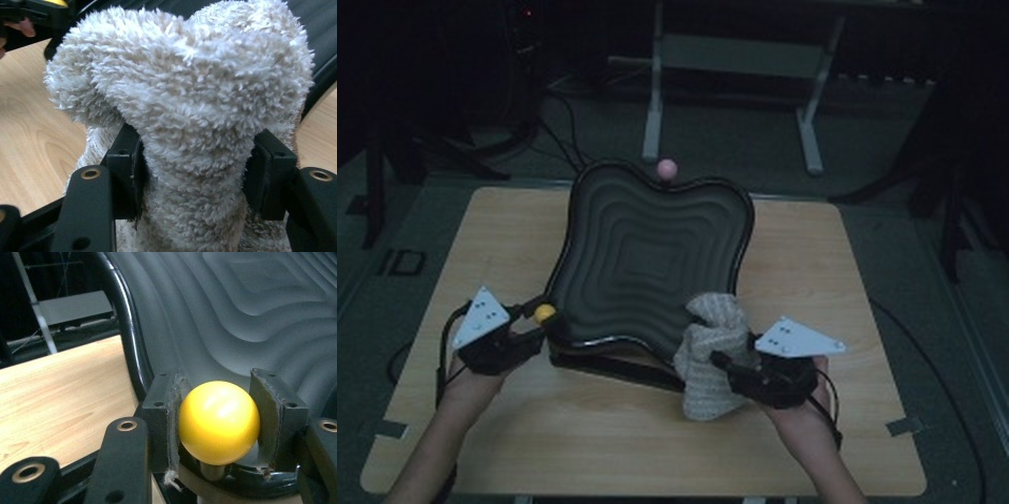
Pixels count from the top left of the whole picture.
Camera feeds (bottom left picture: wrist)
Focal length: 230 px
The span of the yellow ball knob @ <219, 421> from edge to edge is 3.2 centimetres.
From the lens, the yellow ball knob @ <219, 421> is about 8.2 centimetres away.
